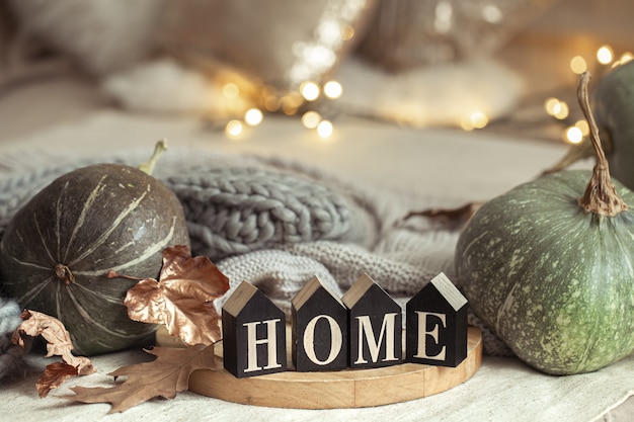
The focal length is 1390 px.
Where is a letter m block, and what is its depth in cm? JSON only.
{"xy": [373, 326], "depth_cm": 110.7}
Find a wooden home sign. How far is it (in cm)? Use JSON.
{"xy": [343, 328], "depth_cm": 110.8}
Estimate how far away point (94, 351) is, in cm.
116.5
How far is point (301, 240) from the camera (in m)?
1.274
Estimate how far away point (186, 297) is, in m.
1.151
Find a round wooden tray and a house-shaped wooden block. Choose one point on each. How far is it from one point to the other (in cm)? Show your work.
Round wooden tray: pixel (336, 382), depth ≈ 109.0 cm
House-shaped wooden block: pixel (252, 333), depth ≈ 108.8 cm
Offset across the image ≈ 7.6 cm
Depth offset = 109.0 - 108.8 = 0.2 cm
Total distance = √(offset across the image² + depth offset²) = √(7.6² + 0.2²) = 7.6 cm
